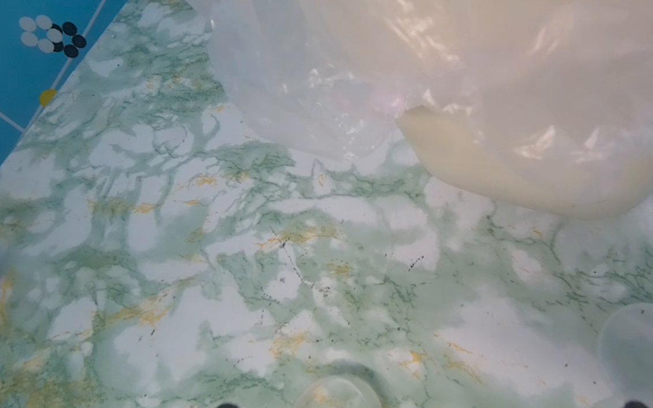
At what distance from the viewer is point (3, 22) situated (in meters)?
0.618

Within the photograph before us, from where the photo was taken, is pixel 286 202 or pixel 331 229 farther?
pixel 286 202

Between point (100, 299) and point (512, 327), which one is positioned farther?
point (100, 299)

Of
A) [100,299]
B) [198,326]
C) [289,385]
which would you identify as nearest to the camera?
[289,385]

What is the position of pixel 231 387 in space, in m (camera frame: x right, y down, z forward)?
(-0.067, 0.129, 0.315)

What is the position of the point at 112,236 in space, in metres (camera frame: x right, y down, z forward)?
(-0.200, 0.030, 0.441)

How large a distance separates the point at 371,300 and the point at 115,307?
0.242m

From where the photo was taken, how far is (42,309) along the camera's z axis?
1.446 feet

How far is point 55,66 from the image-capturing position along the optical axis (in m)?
0.666

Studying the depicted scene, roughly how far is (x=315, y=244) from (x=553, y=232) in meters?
0.188

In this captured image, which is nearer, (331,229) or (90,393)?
(331,229)

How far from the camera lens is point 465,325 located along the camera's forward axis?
25.2 centimetres

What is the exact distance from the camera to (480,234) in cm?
27.1

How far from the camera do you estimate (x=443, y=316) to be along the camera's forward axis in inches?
10.28

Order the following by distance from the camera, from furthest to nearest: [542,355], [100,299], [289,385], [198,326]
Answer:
[100,299] → [198,326] → [289,385] → [542,355]

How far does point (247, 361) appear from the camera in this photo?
0.317m

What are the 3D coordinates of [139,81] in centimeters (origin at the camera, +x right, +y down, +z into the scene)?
(-21.6, -13.9, 53.8)

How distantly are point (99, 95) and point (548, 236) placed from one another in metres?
0.548

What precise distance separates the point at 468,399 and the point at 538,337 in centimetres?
5.9

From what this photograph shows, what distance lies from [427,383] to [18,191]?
0.517 metres

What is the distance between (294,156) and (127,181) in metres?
0.196

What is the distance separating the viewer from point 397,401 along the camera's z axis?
10.04 inches

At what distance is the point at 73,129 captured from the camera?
551mm
